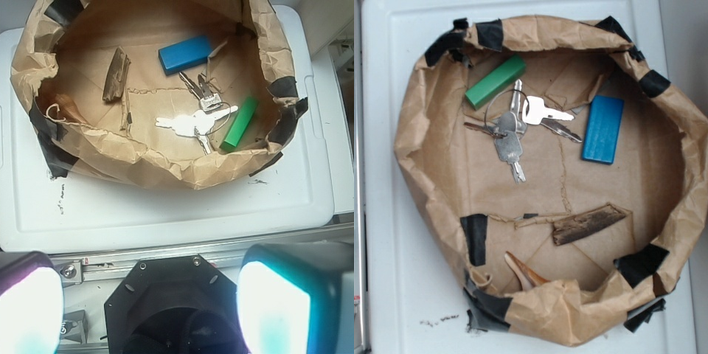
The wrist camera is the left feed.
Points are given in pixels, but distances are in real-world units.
Measured point to point, the spot at pixel (245, 37) and the spot at pixel (95, 12) are 18.1 centimetres apart.
Of the spot at pixel (95, 12) and the spot at pixel (42, 44), the camera is farther from the spot at pixel (95, 12).
The photo places the spot at pixel (178, 88) at a depth of 30.0 centimetres.
The estimated depth of the spot at pixel (161, 40) from the camera is 30.3 centimetres.
Relative to the camera, the spot at pixel (208, 99) sits at a depth of 30.0 centimetres.
